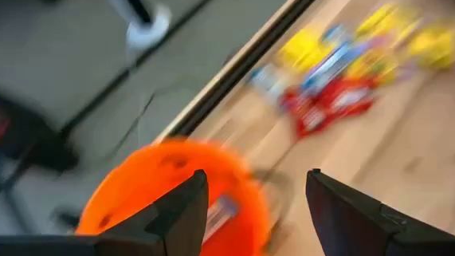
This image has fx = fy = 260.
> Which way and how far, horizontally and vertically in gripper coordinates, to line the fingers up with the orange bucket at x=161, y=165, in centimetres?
Left by 9 centimetres, then down by 8 centimetres.
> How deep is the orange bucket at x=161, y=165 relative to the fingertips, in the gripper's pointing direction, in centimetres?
17 centimetres.
